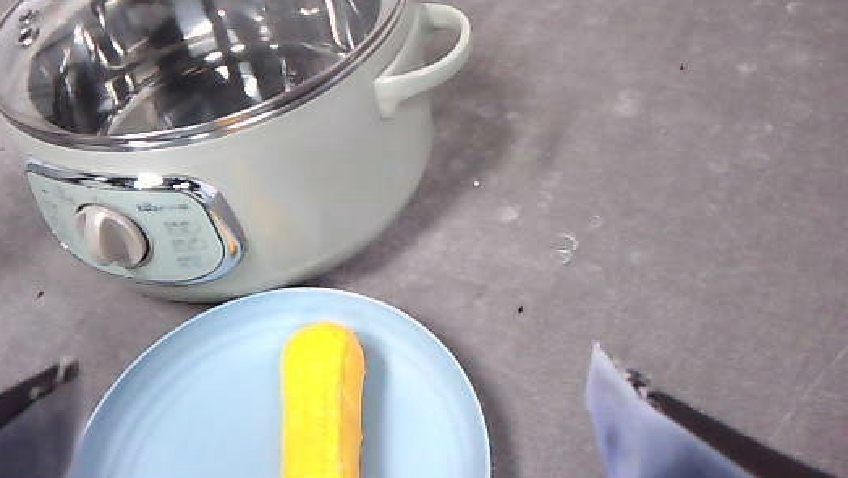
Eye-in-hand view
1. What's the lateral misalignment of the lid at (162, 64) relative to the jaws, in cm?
Looks like 12.0 centimetres left.
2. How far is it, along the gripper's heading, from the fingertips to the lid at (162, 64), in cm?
The lid at (162, 64): 38.6 centimetres.
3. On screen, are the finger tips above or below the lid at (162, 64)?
In the picture, the finger tips are below the lid at (162, 64).
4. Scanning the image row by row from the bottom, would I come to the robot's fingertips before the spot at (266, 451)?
No.
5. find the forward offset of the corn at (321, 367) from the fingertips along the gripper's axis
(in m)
The corn at (321, 367) is 0.190 metres ahead.
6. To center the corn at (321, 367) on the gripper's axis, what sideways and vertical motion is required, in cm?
It's 1.0 centimetres left and 11.2 centimetres down in the gripper's frame.
